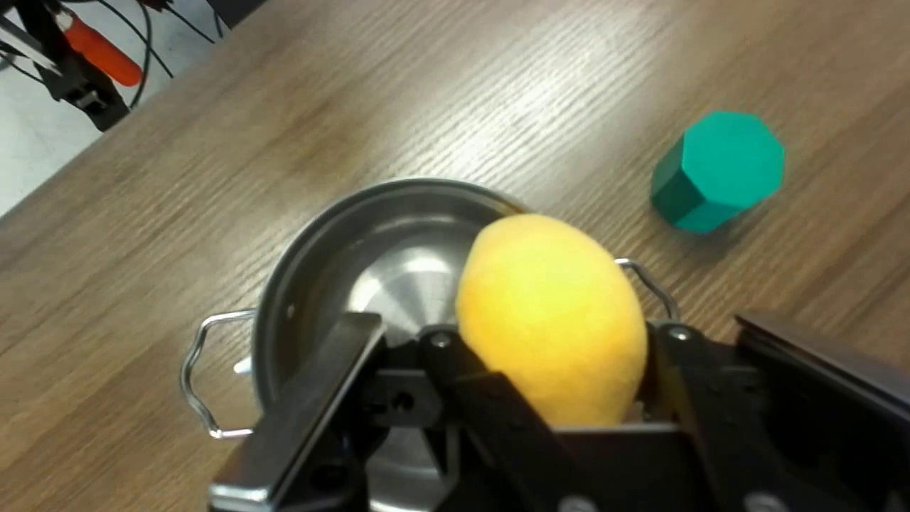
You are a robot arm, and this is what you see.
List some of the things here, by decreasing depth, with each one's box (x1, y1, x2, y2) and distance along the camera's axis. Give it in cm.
orange handled tool: [55, 8, 142, 87], 37.6 cm
green hexagonal block: [651, 111, 784, 233], 20.3 cm
metal pot: [181, 178, 528, 511], 18.5 cm

